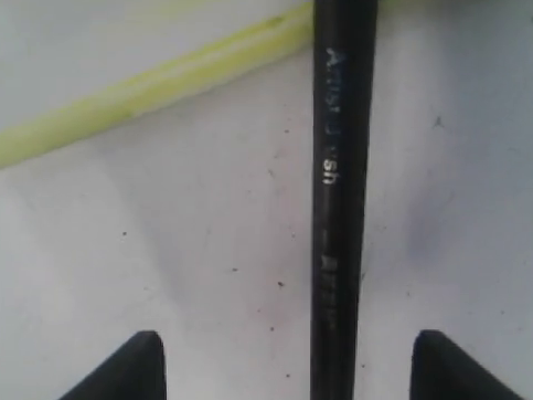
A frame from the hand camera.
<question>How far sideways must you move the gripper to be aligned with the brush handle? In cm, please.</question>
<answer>Right by 0.9 cm.</answer>
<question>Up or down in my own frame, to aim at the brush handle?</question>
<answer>Up.</answer>
